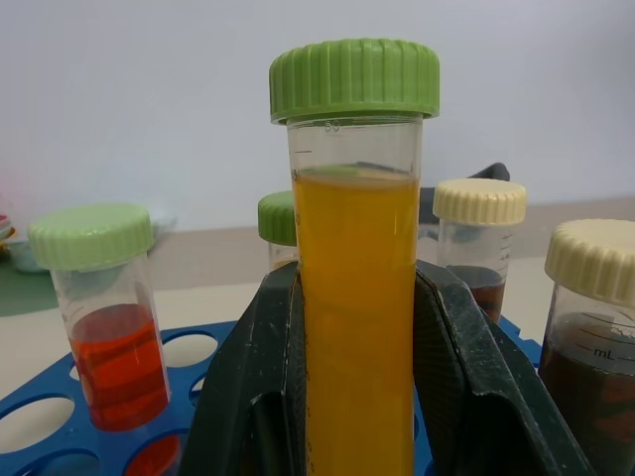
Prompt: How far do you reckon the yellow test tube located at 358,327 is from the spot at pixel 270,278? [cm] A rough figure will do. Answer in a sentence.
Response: A straight line from the yellow test tube located at 358,327 to the spot at pixel 270,278 would be 2 centimetres long.

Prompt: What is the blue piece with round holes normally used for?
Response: Holding tubes upright

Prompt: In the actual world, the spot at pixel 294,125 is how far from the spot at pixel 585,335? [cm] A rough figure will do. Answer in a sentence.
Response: The straight-line distance between the spot at pixel 294,125 and the spot at pixel 585,335 is 9 centimetres.

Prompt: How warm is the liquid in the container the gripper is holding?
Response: I can't tell its temperature from a photo.

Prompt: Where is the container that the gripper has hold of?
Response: It is between the two black fingers of the gripper.

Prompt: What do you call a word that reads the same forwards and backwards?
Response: It is called a palindrome.

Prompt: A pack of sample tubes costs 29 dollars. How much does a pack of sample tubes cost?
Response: A pack of sample tubes costs 29 dollars.

